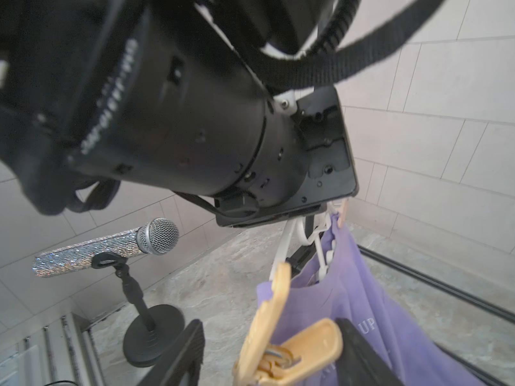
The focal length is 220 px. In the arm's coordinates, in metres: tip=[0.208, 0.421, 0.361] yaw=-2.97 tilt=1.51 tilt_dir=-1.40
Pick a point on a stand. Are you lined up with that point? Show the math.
Stand: pixel (152, 335)
Where the gripper would land, going straight down: (269, 327)
Gap right in the image ≈ -0.251 m
Gap up in the image ≈ 0.193 m (as if seen from straight overhead; perspective puts the point's pixel below the landing spot)
Image right, in the arm's axes = (cos(yaw), sin(yaw)) = (cos(-2.97), sin(-2.97)) = (-0.985, -0.171)
Image up, in the arm's axes = (-sin(yaw), cos(yaw)) = (0.171, -0.985)
Move = gap right × image right + gap up × image up = -0.251 × (-0.985, -0.171) + 0.193 × (0.171, -0.985) = (0.280, -0.147) m
Target = tip + move = (0.208, 0.421) + (0.280, -0.147) = (0.488, 0.274) m
Distance to move = √(0.280² + (-0.147)²) = 0.316 m
Lined up (within 0.02 m)? 0.316 ≥ 0.02, so no
